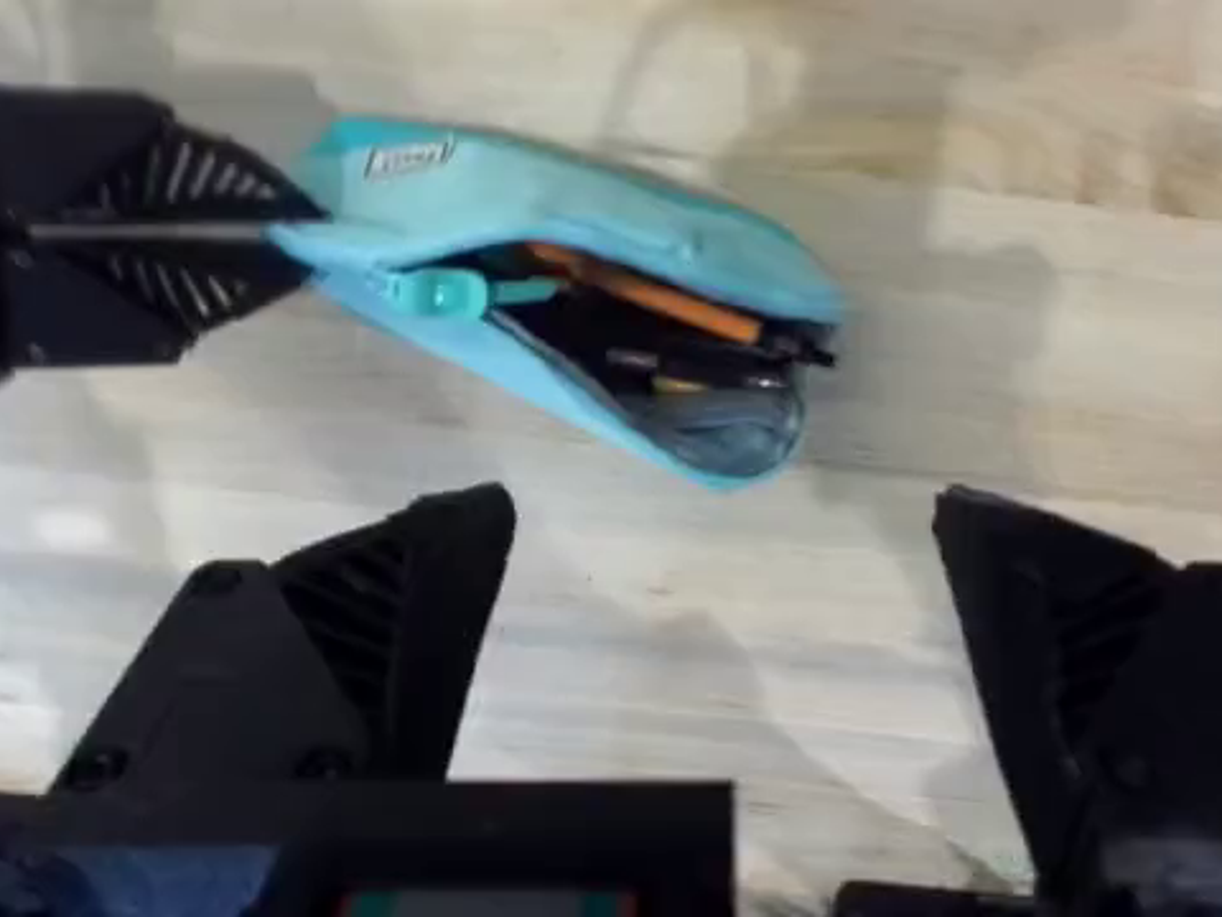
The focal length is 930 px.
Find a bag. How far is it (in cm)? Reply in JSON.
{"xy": [490, 240], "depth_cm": 31.3}
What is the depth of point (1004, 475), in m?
0.447
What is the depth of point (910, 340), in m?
0.425
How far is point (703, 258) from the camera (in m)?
0.331
